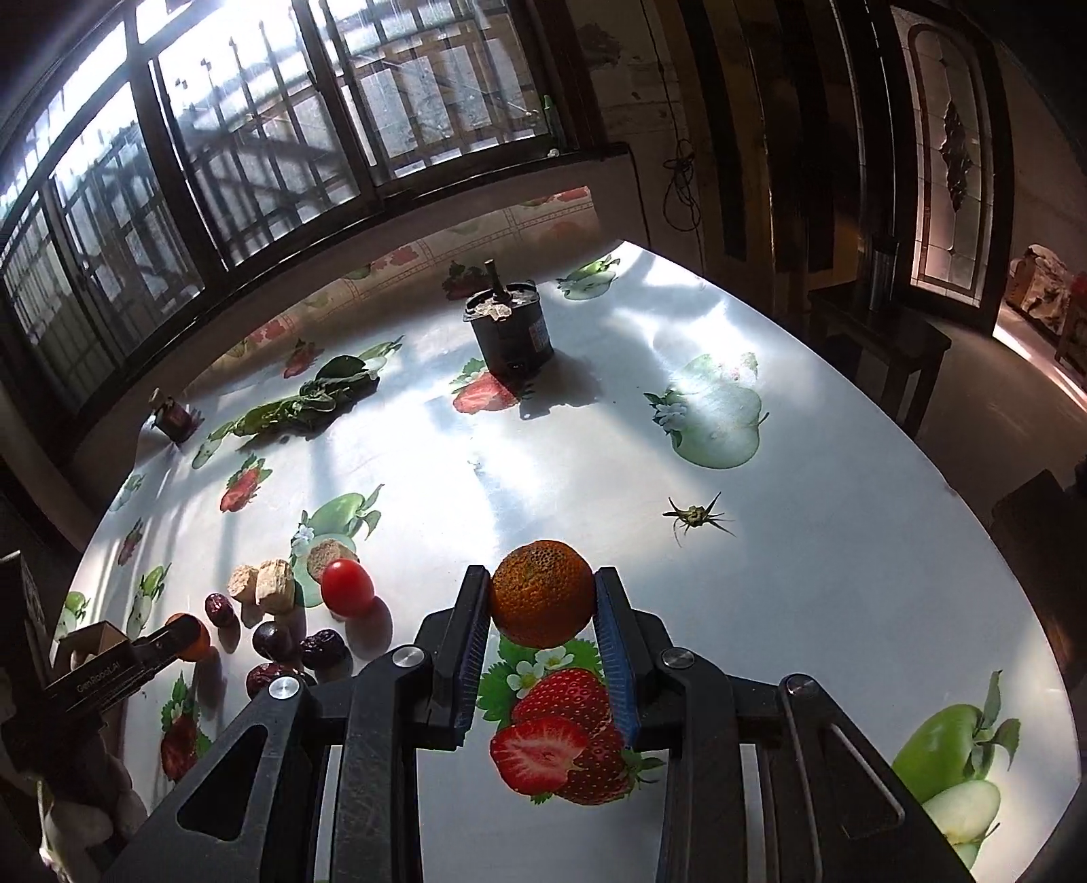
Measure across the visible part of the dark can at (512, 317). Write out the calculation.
Physical size: about 5.6 cm
Edges: (475, 336), (540, 304)
Apparent size = sqrt((540 - 475)^2 + (336 - 304)^2) = 72 px
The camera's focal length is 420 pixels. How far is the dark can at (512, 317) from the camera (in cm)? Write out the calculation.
Depth = focal length * physical size / apparent size = 420 * 5.6 / 72 = 32.7 cm
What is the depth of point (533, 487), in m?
0.239
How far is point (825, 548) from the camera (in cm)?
15.5
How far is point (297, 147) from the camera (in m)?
0.832
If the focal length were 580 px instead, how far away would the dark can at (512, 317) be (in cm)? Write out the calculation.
Depth = focal length * physical size / apparent size = 580 * 5.6 / 72 = 45.1 cm
